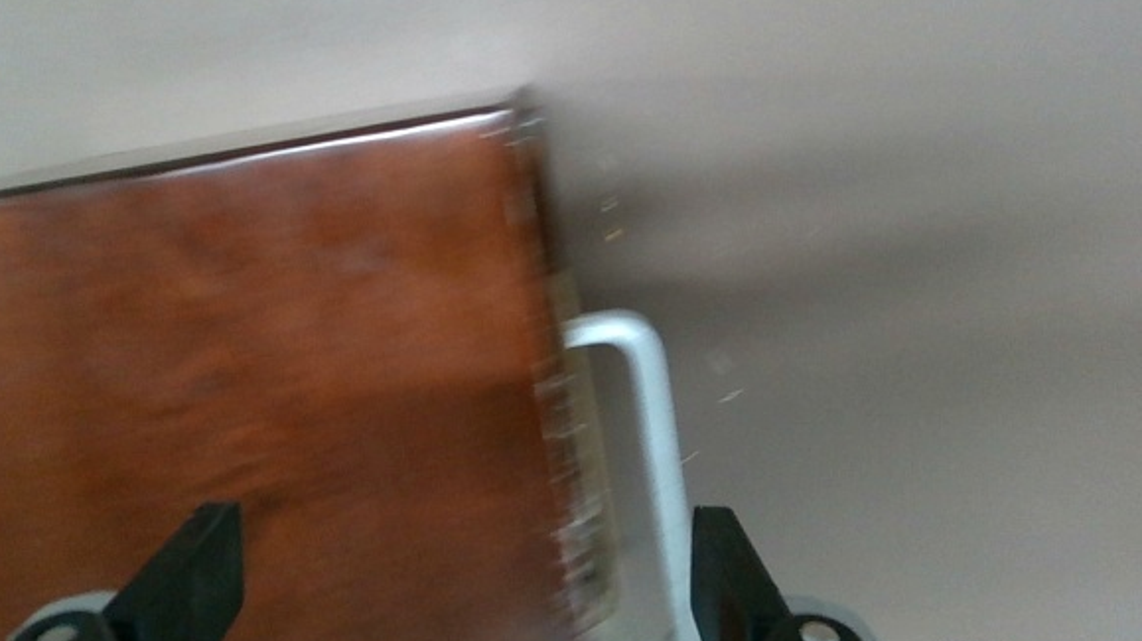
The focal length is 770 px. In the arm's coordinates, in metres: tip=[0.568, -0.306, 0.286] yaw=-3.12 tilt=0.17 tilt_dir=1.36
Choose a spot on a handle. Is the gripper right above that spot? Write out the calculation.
Handle: pixel (626, 332)
Going straight down, the gripper lands at: (494, 366)
Error right in the image ≈ 0.049 m
Error up in the image ≈ -0.013 m, ignoring height (the point only appears above the landing spot because of the viewpoint)
Image right, in the arm's axes = (cos(yaw), sin(yaw)) = (cos(-3.12), sin(-3.12)) = (-1.000, -0.022)
Image up, in the arm's axes = (-sin(yaw), cos(yaw)) = (0.022, -1.000)
Move = error right × image right + error up × image up = 0.049 × (-1.000, -0.022) + (-0.013) × (0.022, -1.000) = (-0.049, 0.012) m
Target = tip + move = (0.568, -0.306) + (-0.049, 0.012) = (0.519, -0.294) m
Length of the move = √((-0.049)² + 0.012²) = 0.050 m
Lined up (within 0.02 m)? 0.050 ≥ 0.02, so no
